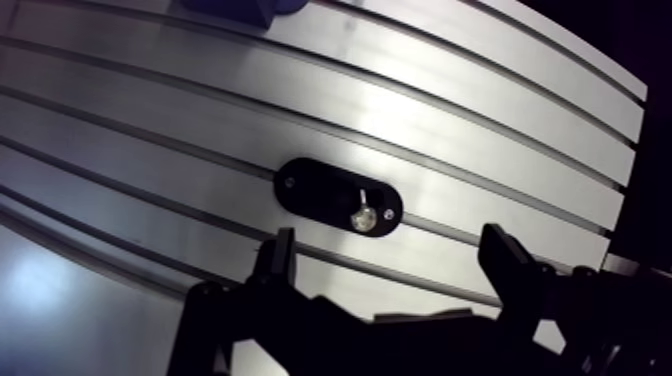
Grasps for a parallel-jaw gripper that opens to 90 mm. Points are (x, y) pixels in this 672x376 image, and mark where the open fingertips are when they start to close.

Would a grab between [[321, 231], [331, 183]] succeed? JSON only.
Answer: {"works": false, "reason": "slips"}

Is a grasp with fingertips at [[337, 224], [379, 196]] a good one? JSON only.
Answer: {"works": true}

